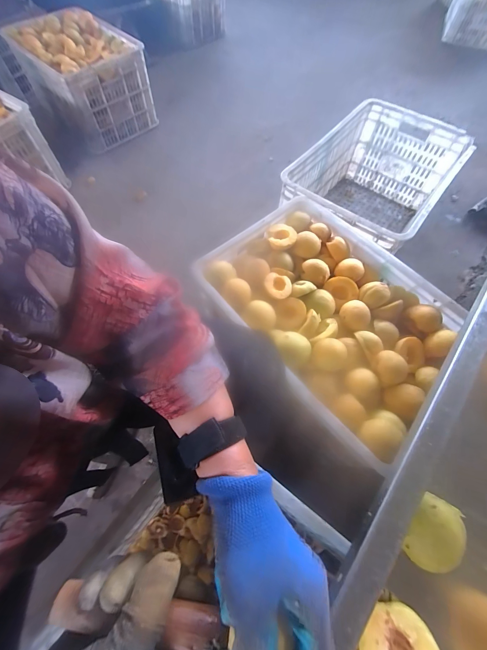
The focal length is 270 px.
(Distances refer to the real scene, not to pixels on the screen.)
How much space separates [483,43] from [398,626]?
284.6 centimetres

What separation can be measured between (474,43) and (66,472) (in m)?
2.856

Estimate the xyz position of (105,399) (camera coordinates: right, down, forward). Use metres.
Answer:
(-0.151, 0.081, 0.295)

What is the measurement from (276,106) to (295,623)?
5.562ft

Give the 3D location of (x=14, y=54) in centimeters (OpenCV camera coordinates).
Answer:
(-91.1, -107.8, 105.5)

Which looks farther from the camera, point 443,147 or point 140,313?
point 443,147

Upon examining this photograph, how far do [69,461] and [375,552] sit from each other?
28.4 cm

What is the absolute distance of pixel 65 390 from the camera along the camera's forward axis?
197 millimetres

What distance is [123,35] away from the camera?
101.0cm

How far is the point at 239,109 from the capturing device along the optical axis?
1310mm

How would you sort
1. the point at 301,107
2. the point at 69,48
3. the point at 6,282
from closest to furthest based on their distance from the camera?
the point at 6,282 → the point at 69,48 → the point at 301,107

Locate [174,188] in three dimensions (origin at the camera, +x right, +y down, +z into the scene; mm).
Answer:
(-283, -556, 1101)

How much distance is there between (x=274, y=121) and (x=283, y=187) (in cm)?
79.9

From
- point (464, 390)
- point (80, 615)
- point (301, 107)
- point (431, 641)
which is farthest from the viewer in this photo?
point (301, 107)

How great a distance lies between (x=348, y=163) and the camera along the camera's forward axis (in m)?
1.046

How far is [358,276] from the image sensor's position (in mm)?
598

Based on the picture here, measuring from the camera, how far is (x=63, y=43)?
0.986m

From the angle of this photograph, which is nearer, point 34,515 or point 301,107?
point 34,515

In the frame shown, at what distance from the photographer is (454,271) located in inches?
36.88

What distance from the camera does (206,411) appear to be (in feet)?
0.734

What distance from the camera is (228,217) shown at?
1081 millimetres

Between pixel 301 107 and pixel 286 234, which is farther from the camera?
pixel 301 107

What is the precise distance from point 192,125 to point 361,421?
1421 mm
